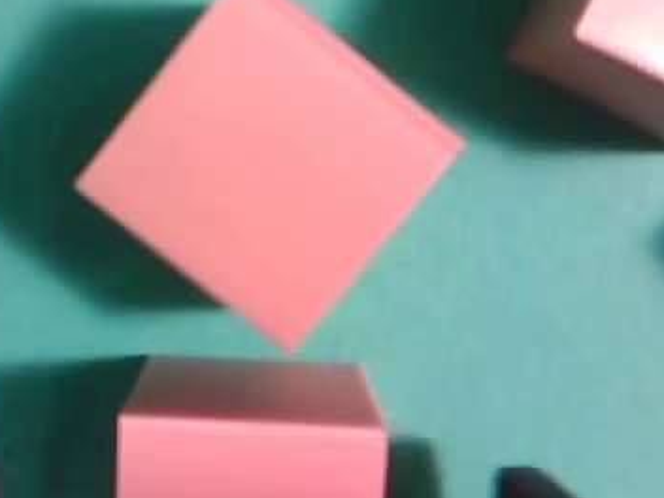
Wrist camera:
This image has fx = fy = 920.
> please estimate depth for the turned cube at (x=268, y=174)
(in mm) No need to be exact.
101 mm, roughly.
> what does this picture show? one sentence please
a close-up, slightly blurry view of a few pink blocks on a green surface, with a small dark object at the bottom edge.
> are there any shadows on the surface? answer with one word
yes
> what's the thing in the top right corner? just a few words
part of a pink block
